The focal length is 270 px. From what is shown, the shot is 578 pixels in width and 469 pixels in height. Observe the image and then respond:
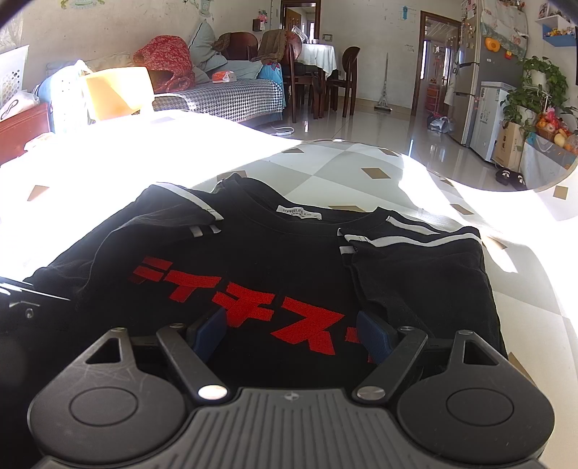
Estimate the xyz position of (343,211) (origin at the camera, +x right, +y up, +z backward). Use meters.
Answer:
(0.052, 0.040, -0.261)

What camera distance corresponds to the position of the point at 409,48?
3.101 m

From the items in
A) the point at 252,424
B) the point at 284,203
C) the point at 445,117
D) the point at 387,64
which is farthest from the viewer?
the point at 387,64

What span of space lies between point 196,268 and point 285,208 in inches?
4.18

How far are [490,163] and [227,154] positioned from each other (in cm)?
226.8

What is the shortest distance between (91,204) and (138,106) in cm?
57.5

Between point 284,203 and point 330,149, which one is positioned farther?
point 330,149

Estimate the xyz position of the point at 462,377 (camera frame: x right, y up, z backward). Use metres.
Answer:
(0.046, -0.034, -0.056)

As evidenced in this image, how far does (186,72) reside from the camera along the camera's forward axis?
3.500 ft

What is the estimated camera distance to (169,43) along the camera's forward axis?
3.551 ft

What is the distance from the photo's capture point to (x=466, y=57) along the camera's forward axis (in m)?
1.791

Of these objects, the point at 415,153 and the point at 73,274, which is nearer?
the point at 73,274

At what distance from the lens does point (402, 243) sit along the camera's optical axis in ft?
0.661

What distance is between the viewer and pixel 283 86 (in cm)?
186.3

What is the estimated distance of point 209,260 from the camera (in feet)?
0.639

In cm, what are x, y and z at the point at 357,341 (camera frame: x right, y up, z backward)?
(4.0, -5.3, -15.0)

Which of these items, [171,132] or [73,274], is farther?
[171,132]

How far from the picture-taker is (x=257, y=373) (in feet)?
0.428

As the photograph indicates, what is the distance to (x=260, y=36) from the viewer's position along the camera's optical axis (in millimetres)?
1826

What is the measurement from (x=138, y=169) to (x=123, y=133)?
0.185 m

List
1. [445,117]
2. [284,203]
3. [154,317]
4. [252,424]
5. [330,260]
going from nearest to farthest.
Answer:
[252,424] → [154,317] → [330,260] → [284,203] → [445,117]

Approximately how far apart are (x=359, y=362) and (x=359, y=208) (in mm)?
230

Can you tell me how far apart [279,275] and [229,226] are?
0.217ft
